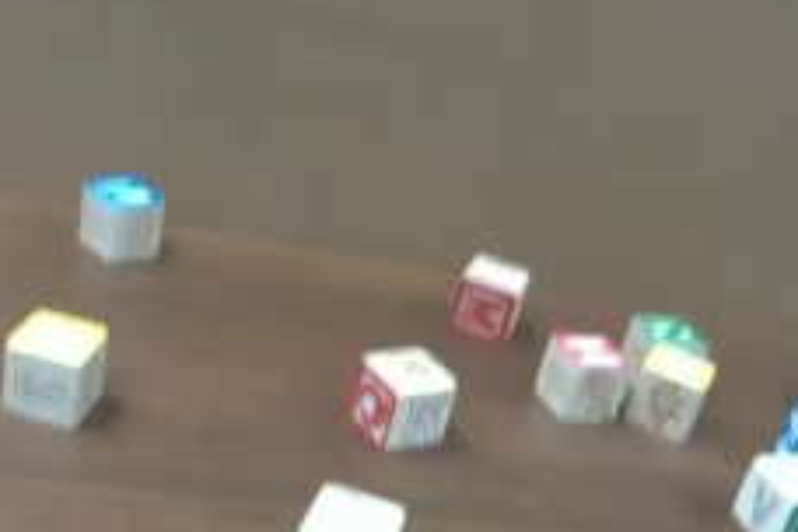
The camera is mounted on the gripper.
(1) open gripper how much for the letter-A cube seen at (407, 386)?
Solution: roughly 4.0 cm
